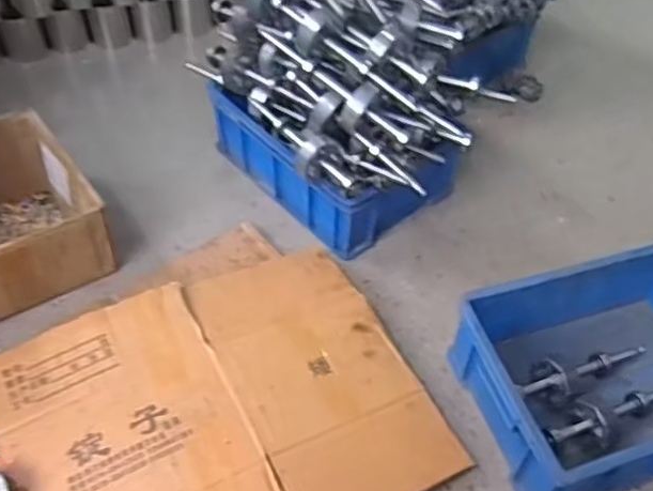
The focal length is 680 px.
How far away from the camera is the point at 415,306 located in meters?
1.115

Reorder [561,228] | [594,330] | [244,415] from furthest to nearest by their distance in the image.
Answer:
[561,228] > [594,330] > [244,415]

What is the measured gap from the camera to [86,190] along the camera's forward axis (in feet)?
3.619

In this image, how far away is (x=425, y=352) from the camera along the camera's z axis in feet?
3.463

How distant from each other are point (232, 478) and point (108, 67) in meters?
1.166

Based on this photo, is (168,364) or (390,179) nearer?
(168,364)

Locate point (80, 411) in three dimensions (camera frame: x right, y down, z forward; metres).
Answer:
(-0.326, 0.224, 0.911)

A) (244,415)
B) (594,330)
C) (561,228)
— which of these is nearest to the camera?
(244,415)

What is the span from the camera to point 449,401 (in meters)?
1.007

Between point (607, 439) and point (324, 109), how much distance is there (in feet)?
2.080

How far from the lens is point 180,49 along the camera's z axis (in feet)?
5.516

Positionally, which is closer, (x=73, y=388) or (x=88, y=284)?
(x=73, y=388)

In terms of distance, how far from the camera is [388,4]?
1114mm

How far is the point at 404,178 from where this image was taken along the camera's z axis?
3.460 feet

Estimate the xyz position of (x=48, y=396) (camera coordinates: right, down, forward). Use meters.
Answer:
(-0.374, 0.206, 0.927)

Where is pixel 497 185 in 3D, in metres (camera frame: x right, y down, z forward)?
(0.330, -0.112, 1.293)

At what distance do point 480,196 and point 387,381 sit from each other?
0.471 m

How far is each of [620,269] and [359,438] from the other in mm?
486

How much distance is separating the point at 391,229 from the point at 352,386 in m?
0.380

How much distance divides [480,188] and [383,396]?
0.518m

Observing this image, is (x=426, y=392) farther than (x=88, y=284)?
No

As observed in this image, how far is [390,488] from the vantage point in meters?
0.876

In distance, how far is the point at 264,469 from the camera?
2.791ft
